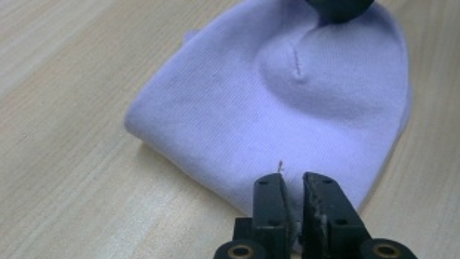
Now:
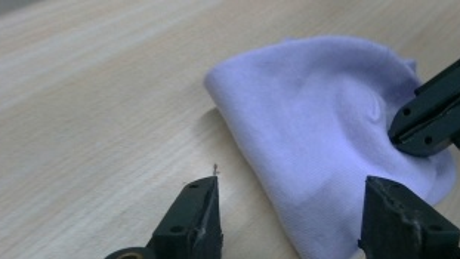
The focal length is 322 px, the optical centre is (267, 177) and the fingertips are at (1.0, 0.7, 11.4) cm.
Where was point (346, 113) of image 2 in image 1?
[276, 85]
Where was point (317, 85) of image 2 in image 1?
[239, 70]
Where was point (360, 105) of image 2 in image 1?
[283, 72]
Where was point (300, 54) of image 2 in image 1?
[201, 50]
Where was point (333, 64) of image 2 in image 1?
[245, 39]
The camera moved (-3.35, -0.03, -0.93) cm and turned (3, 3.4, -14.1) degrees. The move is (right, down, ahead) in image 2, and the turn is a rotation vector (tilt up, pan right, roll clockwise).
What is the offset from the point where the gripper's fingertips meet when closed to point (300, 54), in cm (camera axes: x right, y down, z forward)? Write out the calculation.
In image 1: (201, 50)
Lens distortion: small
With the camera's turn undone = (201, 50) rotated by (-3, -3.4, 14.1) degrees = (213, 53)
Shift in x = 213 - 300 = -87 px
Pixels from centre = 213 - 267 = -54 px
Depth = (focal length * move right - pixels from centre * move ahead) / shift = (322 * (-3.35) - (-54) * (-0.93)) / (-87) = (-1078.7 - 50.22) / (-87) = -1128.92 / (-87) = 13.0 cm
Right of the camera = (x - centre x) * depth / focal length = (300 - 267) * 13.0 / 322 = 1.3 cm
Down from the camera = (y - centre y) * depth / focal length = (54 - 177) * 13.0 / 322 = -5.0 cm
From the fingertips = (right, down, depth) - fingertips = (1.3, -5.0, 13.0) - (1.0, 0.7, 11.4) = (0.3, -5.7, 1.6) cm
If I closed now, would that point be between the fingertips? no
